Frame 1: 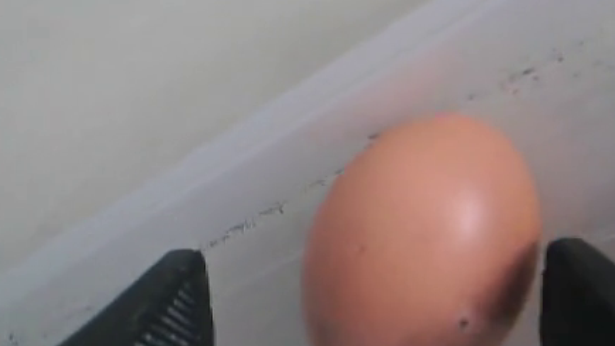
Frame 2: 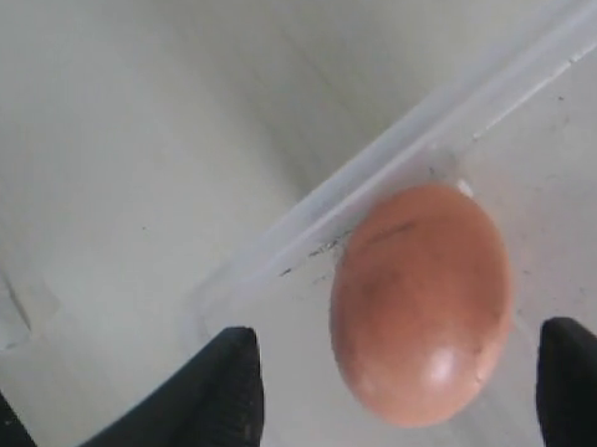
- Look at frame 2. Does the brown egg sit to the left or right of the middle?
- right
